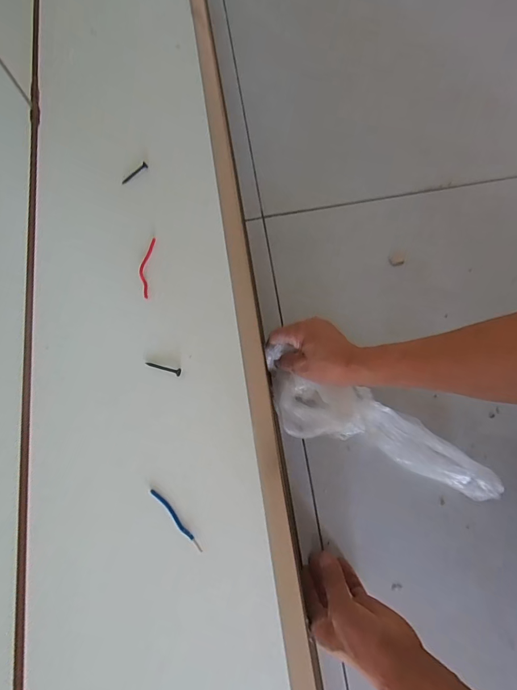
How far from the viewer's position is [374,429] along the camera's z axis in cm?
49.9

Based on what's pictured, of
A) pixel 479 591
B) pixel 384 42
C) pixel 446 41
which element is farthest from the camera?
pixel 446 41

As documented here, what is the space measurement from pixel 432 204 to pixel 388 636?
583 mm

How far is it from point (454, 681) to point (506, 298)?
470mm

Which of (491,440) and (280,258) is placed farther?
(280,258)

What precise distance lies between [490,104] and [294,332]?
0.612 metres

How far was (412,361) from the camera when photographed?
38.6 cm

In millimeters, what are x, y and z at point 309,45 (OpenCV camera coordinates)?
(86, -508, 654)

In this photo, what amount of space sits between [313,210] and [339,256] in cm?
9.1

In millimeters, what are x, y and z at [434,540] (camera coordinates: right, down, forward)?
(222, 246, 485)

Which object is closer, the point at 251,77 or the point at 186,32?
the point at 186,32

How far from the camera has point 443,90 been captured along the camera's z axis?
69.3cm

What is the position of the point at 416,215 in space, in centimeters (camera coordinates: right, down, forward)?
(25.2, -20.6, 61.5)

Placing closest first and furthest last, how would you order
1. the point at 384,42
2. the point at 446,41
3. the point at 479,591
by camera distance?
the point at 479,591 < the point at 384,42 < the point at 446,41

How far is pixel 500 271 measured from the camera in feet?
1.923

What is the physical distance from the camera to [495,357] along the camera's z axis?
338 millimetres

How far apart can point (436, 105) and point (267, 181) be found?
1.184 feet

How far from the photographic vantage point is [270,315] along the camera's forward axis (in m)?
0.583

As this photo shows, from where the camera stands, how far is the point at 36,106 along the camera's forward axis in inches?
17.75

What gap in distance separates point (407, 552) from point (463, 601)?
84mm

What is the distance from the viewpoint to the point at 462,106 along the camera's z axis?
27.61 inches

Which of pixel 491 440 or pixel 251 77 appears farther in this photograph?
pixel 251 77

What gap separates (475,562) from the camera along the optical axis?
1.572 feet
